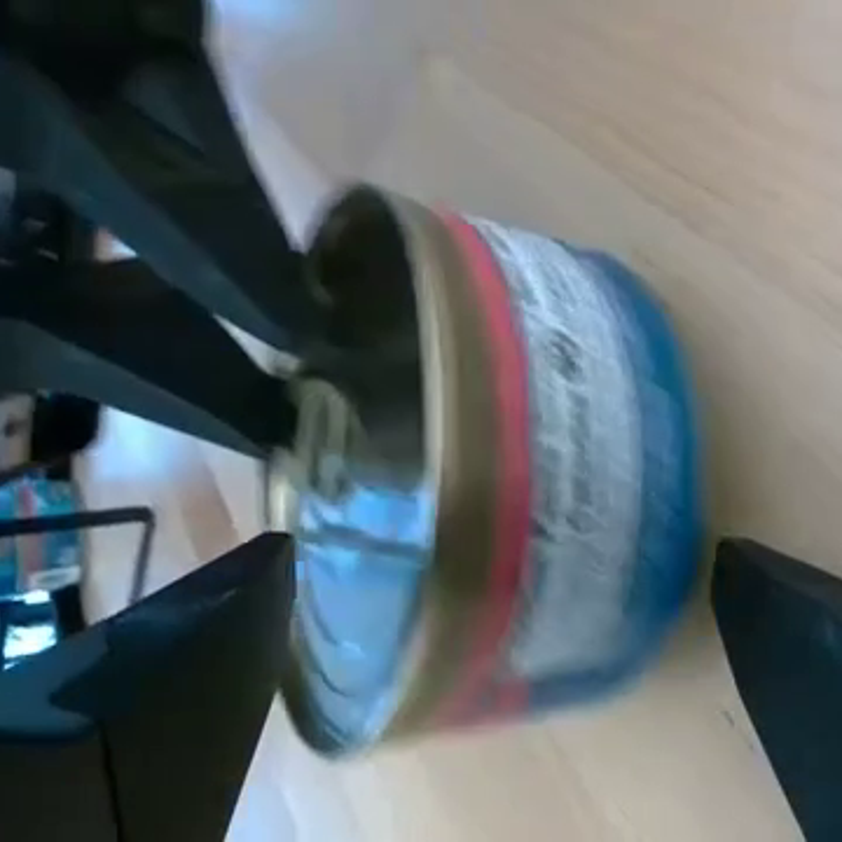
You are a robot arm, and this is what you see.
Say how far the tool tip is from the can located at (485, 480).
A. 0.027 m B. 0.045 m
A
